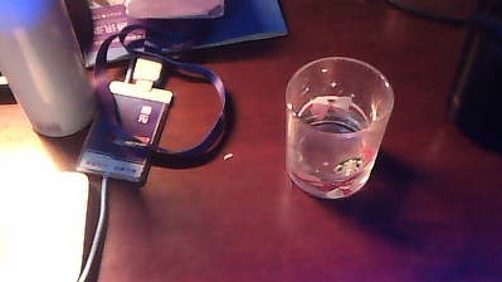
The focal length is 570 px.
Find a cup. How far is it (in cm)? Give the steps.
Pixel: (340, 100)
Edges: (339, 57), (339, 198)
Span in pixels = 198 - 57 = 141 px
Physical span ≈ 11.4 cm
Depth = focal length * physical span / span in pixels = 570 * 11.4 / 141 = 46.1 cm
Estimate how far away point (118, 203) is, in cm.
48.0
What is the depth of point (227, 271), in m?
0.44
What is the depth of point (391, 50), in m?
0.57
